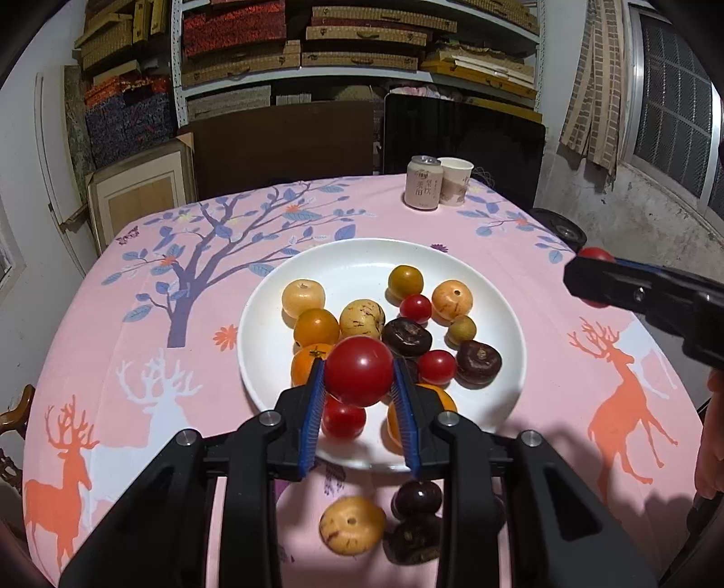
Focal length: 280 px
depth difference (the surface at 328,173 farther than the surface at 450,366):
39.4 inches.
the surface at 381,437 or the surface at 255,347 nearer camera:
The surface at 381,437.
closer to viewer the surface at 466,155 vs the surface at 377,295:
The surface at 377,295.
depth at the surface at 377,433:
7.5 inches.
